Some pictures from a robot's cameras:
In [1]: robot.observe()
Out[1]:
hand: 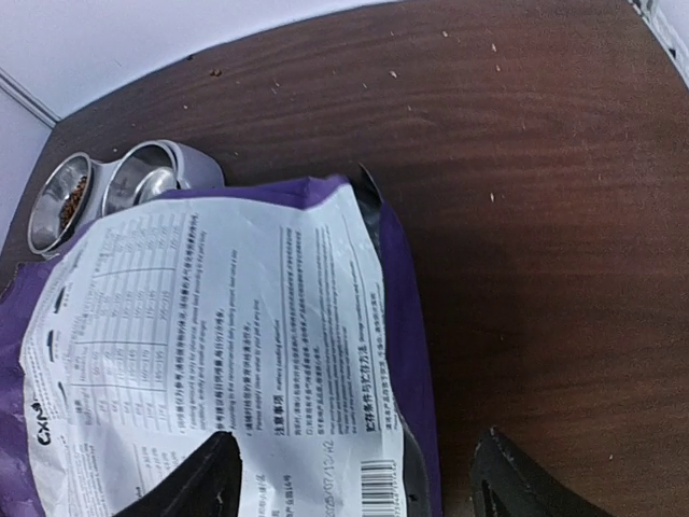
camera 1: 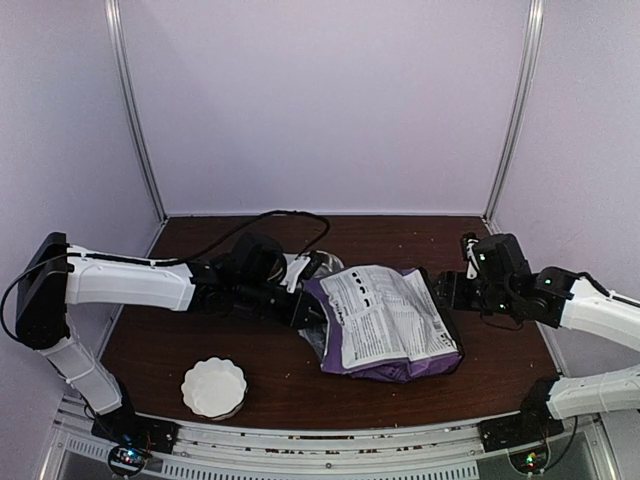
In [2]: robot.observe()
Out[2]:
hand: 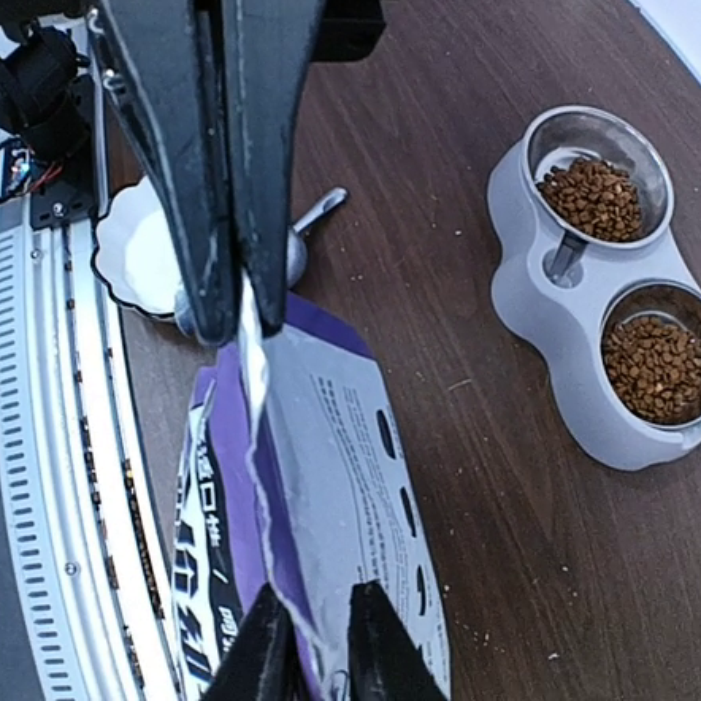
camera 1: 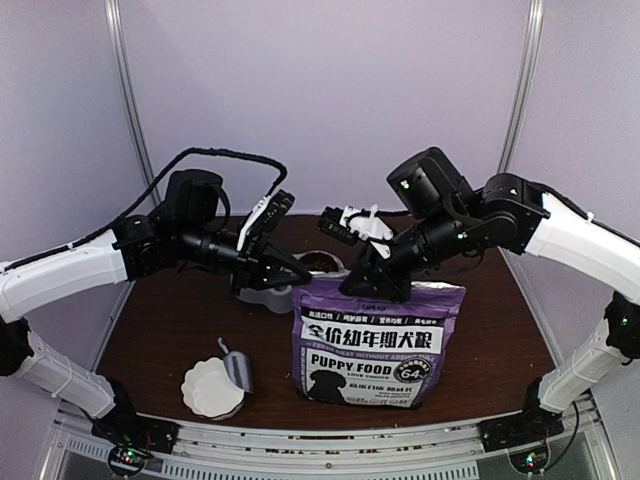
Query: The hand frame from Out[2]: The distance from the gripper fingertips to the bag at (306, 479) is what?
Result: Roughly 32 millimetres.
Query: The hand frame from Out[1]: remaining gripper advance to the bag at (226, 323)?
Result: 73 millimetres from the fingertips.
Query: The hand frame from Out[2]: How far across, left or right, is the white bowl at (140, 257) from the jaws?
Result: It comes to 147 millimetres to the left.
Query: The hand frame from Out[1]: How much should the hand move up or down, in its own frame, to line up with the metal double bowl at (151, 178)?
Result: I'd say 24 millimetres up.
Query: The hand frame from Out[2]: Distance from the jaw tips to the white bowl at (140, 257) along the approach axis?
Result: Close to 352 millimetres.
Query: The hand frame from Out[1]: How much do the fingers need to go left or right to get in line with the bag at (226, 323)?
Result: It's 59 millimetres to the left.
